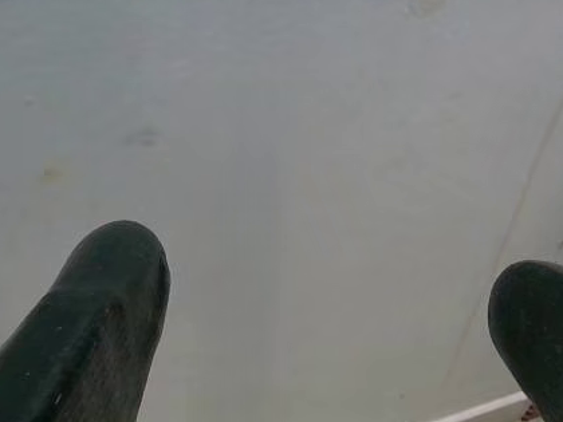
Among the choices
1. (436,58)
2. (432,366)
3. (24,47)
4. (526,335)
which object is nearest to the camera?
(526,335)

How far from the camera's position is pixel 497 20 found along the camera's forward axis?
0.528m

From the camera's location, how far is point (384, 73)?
0.508m

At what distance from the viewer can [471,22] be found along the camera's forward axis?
51.6cm

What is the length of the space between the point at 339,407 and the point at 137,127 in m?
0.560

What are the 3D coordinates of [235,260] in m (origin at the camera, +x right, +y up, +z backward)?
(-0.047, -0.051, -0.564)

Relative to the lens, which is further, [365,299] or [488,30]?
[365,299]

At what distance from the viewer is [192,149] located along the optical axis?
1.557ft

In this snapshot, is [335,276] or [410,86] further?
[335,276]

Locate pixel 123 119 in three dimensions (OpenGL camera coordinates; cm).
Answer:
(-12.3, 7.1, -43.8)

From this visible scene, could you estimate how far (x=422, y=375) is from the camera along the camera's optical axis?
856 millimetres

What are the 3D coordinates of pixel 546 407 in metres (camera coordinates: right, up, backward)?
(0.043, -0.032, -0.086)

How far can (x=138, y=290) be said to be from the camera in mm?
84

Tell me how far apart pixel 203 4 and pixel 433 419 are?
82.7 cm

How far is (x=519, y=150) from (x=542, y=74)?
0.094 meters

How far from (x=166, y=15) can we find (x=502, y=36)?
1.084 ft

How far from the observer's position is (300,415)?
2.587ft

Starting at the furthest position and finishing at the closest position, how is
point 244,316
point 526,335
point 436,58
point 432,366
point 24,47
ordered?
point 432,366
point 244,316
point 436,58
point 24,47
point 526,335

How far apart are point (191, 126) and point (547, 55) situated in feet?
1.276

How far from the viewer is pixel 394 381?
0.831 metres

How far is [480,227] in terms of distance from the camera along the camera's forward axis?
698 millimetres
